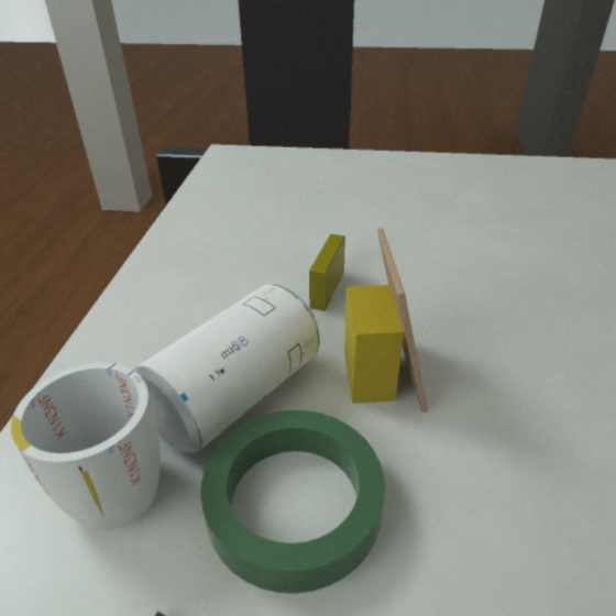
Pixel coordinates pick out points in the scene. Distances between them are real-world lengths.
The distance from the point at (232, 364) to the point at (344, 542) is 0.124 metres.
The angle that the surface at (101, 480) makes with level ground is 89 deg.
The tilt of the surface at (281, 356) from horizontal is 71 deg.
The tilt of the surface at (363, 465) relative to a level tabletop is 1 deg.
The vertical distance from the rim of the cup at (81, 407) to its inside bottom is 0.072 metres.
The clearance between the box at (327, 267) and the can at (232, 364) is 0.052 metres.
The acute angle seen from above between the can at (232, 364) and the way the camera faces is 41 deg.
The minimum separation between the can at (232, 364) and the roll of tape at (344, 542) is 0.007 metres.
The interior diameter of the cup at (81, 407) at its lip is 0.059 metres.
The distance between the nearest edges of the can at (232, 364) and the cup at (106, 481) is 0.008 metres.
